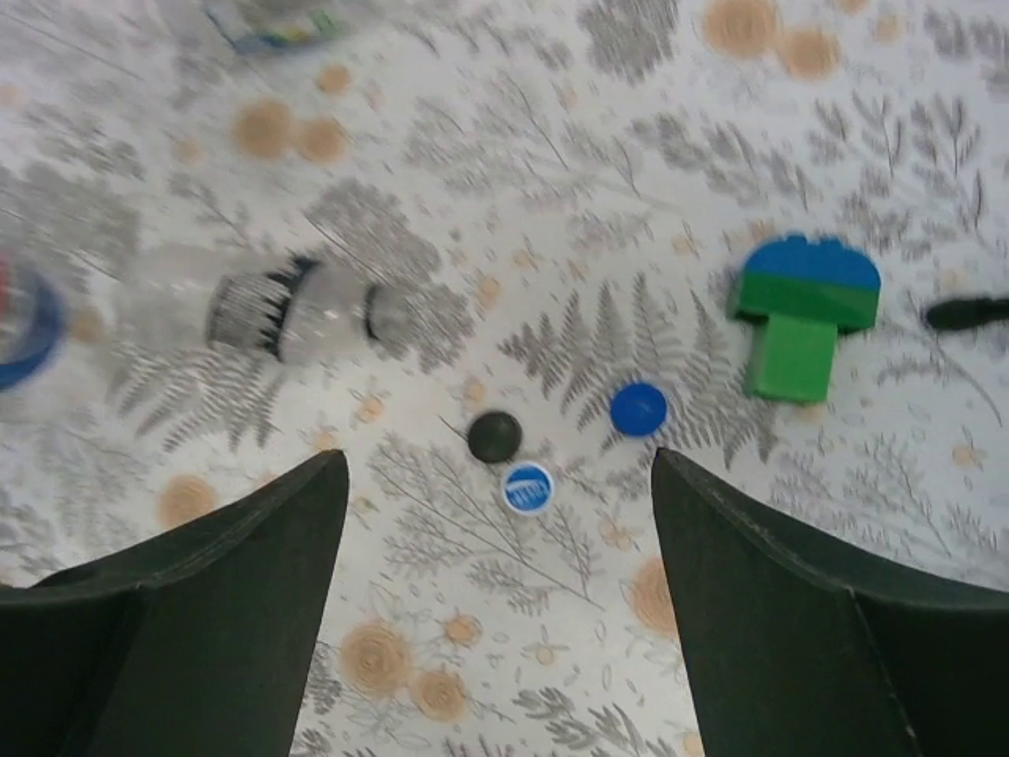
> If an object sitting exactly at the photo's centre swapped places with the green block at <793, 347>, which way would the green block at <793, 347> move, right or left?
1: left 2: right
1
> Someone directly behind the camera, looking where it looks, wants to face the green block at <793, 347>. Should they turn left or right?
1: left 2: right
2
